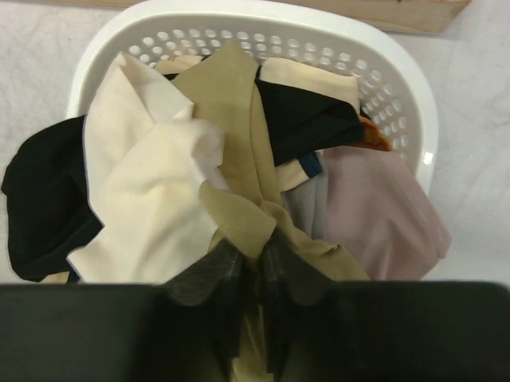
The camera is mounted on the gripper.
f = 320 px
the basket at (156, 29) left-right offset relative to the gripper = left: 0.063 m
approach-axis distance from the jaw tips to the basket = 0.137 m
